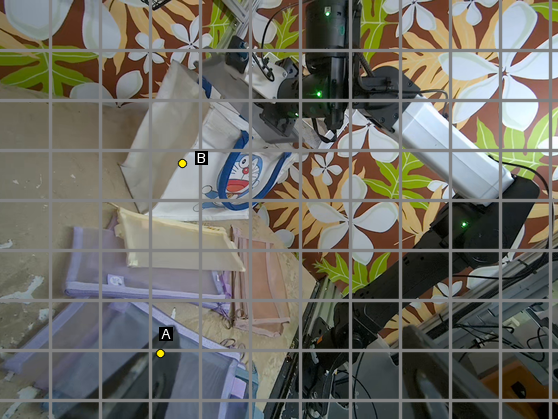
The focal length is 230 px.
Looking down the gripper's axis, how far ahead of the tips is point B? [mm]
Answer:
about 331 mm
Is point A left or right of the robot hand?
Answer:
left
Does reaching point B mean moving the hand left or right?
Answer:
left
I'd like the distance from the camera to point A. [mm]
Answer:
about 80 mm
